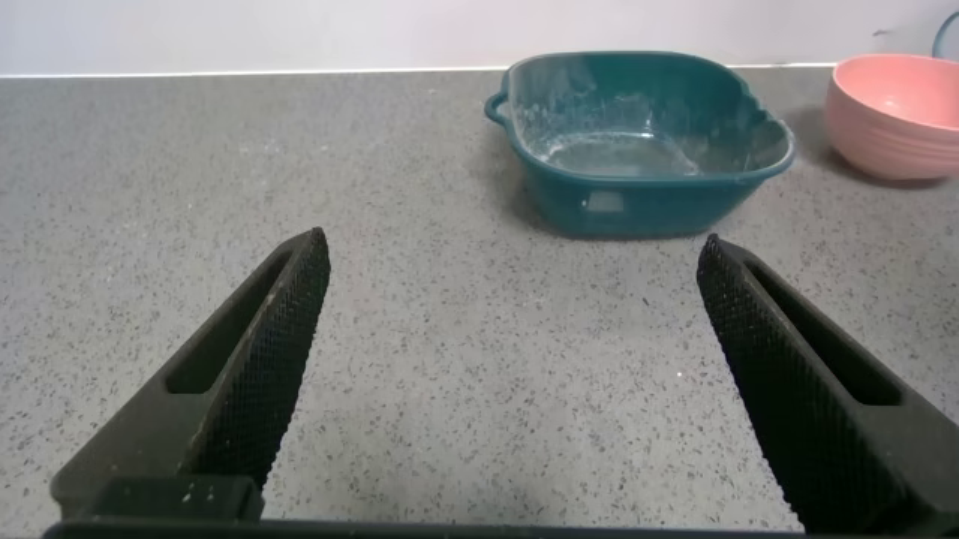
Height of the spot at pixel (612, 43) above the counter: 3.1cm.
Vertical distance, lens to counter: 26.3cm.
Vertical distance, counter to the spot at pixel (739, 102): 6.9cm.
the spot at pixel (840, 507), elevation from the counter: 18.2cm.
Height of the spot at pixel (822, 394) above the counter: 19.0cm.
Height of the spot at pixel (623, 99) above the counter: 4.3cm.
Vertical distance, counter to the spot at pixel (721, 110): 5.6cm.
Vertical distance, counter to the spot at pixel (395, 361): 0.0cm.
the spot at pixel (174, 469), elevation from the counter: 19.7cm.
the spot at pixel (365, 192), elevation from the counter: 0.0cm.
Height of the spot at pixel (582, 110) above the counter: 3.4cm.
